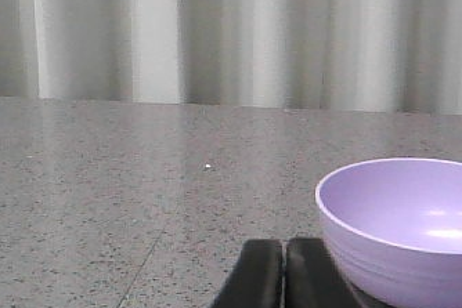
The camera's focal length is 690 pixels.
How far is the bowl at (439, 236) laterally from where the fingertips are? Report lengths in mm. right by 100 millimeters
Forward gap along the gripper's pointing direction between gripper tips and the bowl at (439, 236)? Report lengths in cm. around 27.8 centimeters
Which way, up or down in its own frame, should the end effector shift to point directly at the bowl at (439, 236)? down
